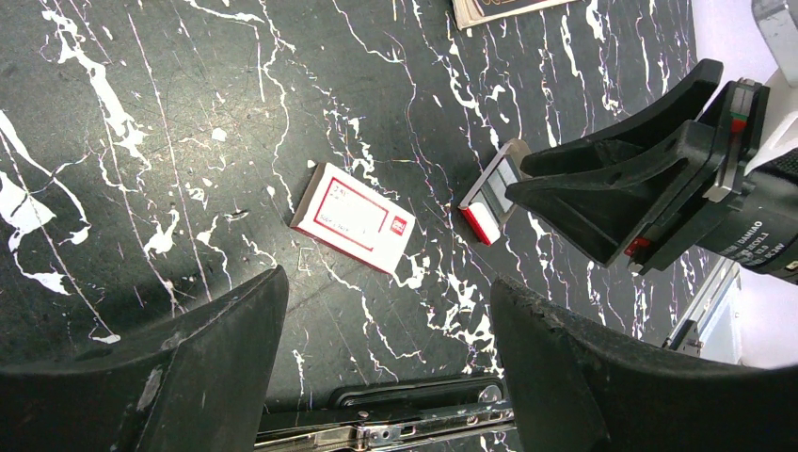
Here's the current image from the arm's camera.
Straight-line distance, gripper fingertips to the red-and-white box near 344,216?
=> 8.2 cm
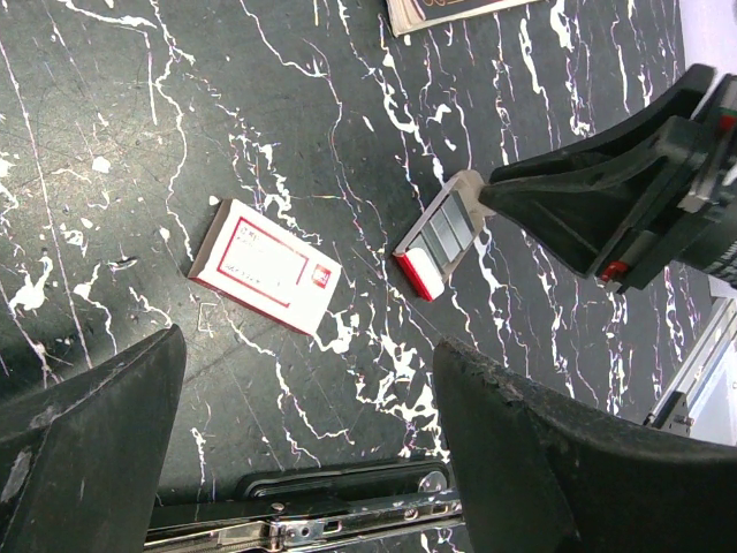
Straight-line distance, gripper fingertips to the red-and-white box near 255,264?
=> 8.2 cm
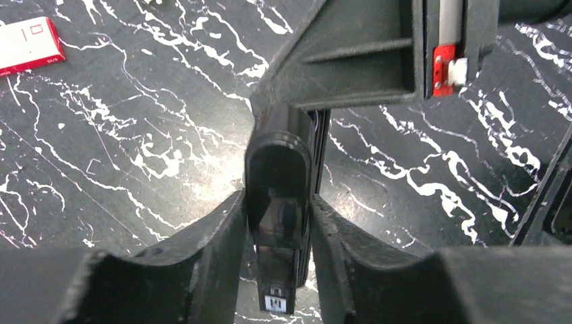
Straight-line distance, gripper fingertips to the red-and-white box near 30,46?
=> 27.1 cm
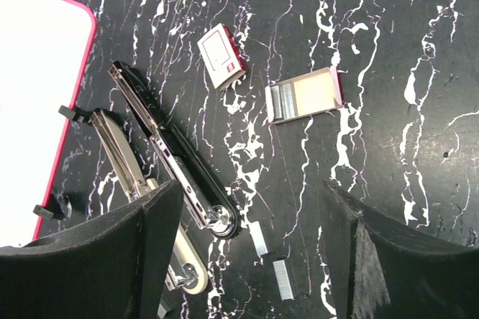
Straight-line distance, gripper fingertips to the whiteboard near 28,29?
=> 44.4 cm
